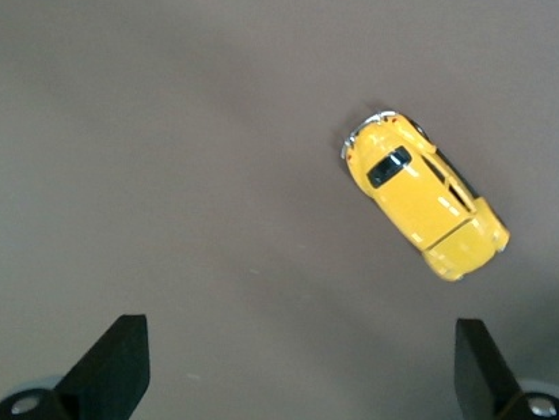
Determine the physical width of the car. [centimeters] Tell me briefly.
Maybe 4.2 centimeters.
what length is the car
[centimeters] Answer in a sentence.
It's 9.9 centimeters long.
